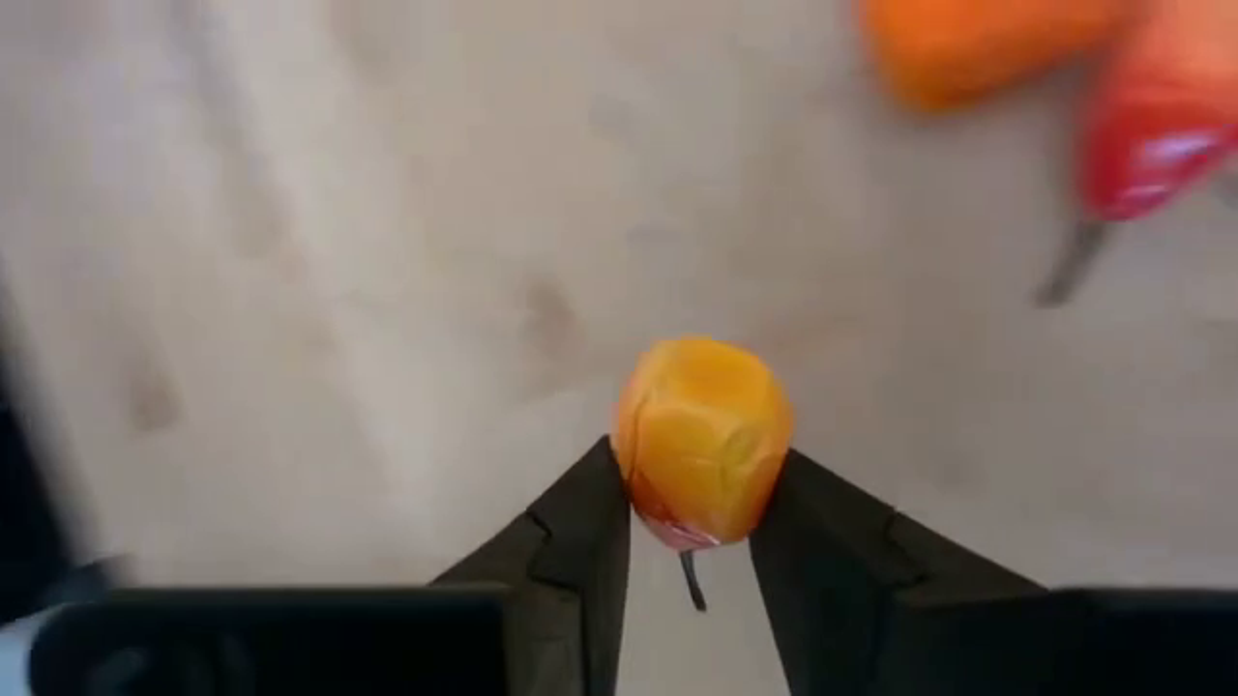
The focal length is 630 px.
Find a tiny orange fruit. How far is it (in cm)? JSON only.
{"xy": [701, 443], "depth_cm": 8.4}
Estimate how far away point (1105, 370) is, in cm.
10.9
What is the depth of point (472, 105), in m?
0.157
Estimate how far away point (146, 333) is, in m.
0.233
